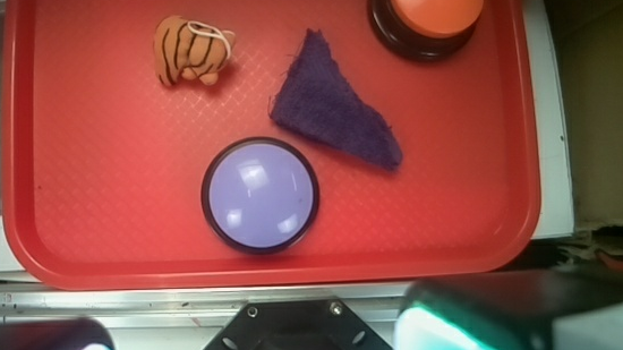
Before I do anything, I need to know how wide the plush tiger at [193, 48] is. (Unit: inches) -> 2.2
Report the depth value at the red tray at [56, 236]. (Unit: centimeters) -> 29.3
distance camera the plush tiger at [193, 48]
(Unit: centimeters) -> 27.2
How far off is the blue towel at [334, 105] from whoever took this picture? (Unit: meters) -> 0.284
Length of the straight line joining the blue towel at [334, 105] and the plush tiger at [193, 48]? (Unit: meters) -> 0.114
